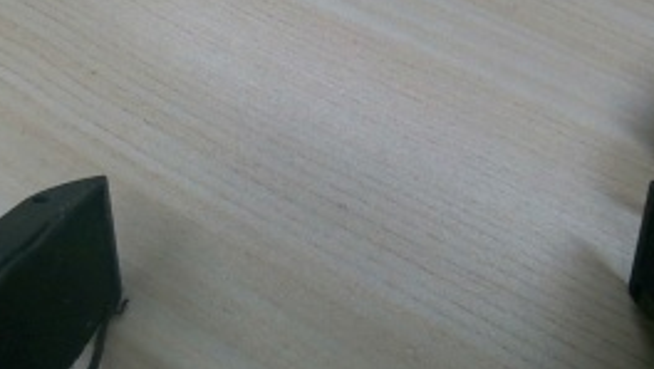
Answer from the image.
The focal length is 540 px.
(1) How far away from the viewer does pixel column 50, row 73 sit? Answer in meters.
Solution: About 0.118 m
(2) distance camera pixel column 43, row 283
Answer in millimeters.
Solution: About 65 mm
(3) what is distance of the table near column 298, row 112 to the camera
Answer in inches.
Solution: About 4.5 in
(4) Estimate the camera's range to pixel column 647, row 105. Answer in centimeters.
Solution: About 11.5 cm
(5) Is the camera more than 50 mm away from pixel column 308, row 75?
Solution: Yes
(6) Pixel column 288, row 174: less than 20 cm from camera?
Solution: Yes
